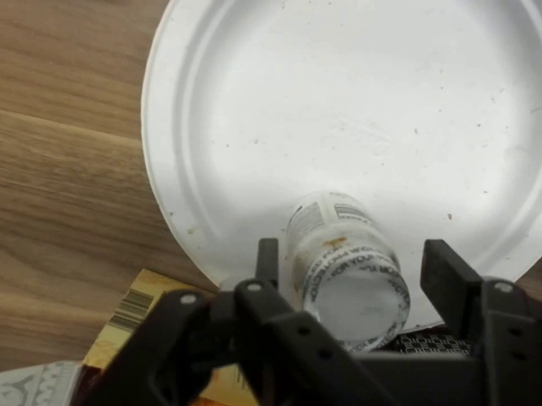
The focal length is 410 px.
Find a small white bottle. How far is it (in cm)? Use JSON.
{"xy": [351, 289], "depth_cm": 14.6}
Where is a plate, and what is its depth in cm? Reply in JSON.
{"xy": [416, 105], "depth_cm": 21.0}
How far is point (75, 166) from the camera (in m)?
0.219
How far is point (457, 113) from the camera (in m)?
0.211
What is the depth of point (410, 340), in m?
0.228
